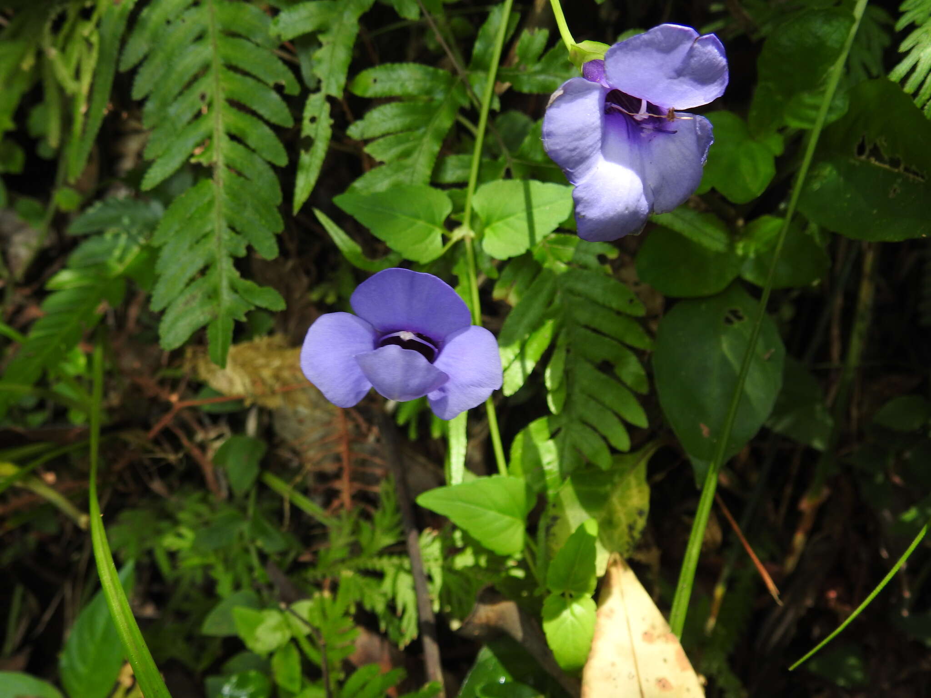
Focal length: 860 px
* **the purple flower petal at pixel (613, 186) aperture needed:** 0.4 inches.
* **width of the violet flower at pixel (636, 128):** 0.9 inches.
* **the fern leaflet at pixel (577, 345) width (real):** 1.0 inches.
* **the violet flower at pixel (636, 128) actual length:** 1.3 inches.
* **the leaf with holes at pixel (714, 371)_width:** 0.9 inches.
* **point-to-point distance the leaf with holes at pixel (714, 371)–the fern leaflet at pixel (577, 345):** 1.0 inches.
